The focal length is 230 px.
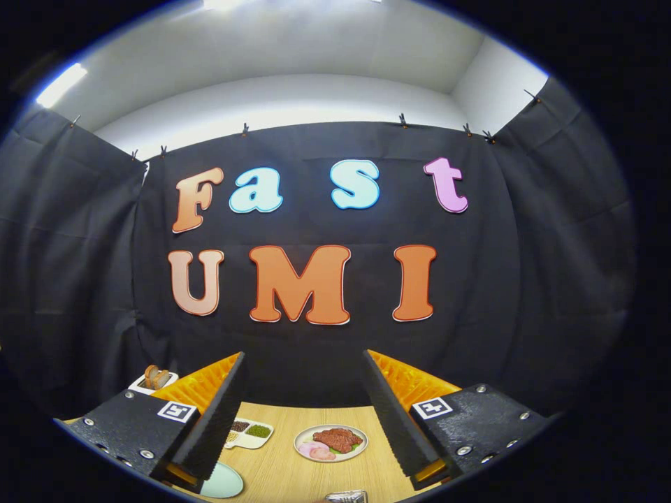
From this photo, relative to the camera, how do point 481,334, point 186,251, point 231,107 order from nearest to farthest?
1. point 481,334
2. point 186,251
3. point 231,107

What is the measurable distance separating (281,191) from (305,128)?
379 millimetres

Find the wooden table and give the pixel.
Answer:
[286,475]

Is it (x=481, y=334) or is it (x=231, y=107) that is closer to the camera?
(x=481, y=334)

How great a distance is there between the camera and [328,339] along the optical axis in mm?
750

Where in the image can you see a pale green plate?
[221,481]

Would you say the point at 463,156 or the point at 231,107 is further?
the point at 231,107

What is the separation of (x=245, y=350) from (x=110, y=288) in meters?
0.772

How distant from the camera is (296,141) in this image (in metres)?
0.878

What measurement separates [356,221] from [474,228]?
0.485 m

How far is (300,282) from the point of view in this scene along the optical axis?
0.778 m

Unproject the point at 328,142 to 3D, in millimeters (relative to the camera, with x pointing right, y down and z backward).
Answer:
(-16, -526, -868)

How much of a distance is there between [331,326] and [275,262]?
329 millimetres

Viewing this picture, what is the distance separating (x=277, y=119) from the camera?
95.2cm

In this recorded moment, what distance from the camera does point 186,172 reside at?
896 millimetres

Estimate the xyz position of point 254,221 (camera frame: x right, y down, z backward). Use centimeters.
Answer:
(-30.8, -13.6, -82.9)

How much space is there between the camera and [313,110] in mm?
956

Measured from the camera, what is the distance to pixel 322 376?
0.727 meters

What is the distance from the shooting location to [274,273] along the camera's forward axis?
0.787 m

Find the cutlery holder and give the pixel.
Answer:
(347,497)
